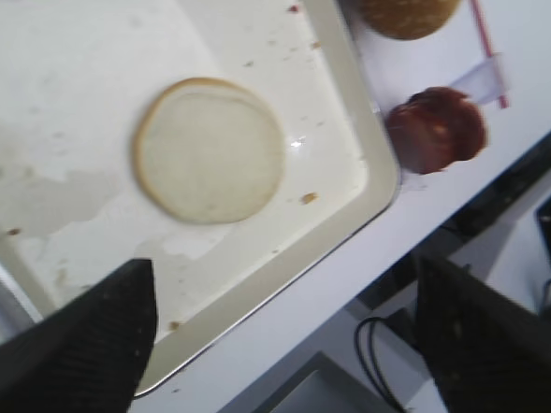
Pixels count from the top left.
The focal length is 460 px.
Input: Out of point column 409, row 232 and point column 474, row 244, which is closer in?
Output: Going with point column 409, row 232.
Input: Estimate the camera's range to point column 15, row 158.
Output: Point column 15, row 158 sits about 23.3cm away.
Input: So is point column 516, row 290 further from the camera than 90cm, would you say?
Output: No.
